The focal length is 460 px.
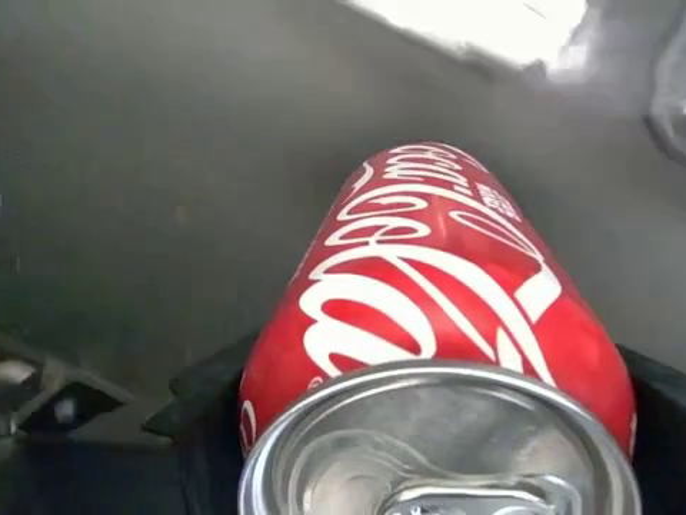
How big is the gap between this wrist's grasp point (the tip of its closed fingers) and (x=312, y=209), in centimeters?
11.2

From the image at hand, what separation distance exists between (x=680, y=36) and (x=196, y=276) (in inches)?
8.91

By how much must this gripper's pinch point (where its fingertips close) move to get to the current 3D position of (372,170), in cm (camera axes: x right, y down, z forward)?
(-1.0, -4.3, 1.9)

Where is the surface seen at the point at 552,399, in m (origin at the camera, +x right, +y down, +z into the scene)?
(0.027, 0.018, 0.058)

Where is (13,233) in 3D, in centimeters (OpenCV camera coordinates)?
(-15.8, -1.1, 23.2)

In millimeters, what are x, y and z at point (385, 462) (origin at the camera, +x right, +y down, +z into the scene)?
(6, 28, 63)

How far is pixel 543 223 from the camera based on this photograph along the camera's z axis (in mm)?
194

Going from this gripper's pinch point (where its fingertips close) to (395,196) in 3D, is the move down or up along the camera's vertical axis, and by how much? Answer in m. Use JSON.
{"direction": "up", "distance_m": 0.032}

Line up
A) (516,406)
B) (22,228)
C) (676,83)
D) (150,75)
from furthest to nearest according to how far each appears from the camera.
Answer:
1. (22,228)
2. (150,75)
3. (676,83)
4. (516,406)

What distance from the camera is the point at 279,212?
0.210 metres

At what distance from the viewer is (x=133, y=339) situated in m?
0.241

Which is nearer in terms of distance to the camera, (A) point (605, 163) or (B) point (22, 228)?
(A) point (605, 163)

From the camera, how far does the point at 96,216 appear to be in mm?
223

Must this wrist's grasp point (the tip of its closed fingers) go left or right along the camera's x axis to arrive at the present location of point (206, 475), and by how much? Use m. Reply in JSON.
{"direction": "left", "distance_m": 0.039}

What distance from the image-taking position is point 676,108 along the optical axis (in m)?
0.173

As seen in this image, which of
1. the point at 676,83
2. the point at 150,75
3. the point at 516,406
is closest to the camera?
the point at 516,406

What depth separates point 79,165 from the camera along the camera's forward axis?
0.217 metres

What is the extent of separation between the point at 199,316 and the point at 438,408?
190 millimetres

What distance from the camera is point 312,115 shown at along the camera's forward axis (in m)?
0.195

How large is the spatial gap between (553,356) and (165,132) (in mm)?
191

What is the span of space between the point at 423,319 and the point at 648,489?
0.049 meters

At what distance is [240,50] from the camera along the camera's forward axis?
191mm

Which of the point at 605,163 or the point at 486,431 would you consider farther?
the point at 605,163

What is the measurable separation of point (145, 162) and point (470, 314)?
189mm

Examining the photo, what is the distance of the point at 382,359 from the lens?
6.2 centimetres

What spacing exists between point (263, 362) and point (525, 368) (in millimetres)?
38

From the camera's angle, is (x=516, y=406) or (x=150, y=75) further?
(x=150, y=75)
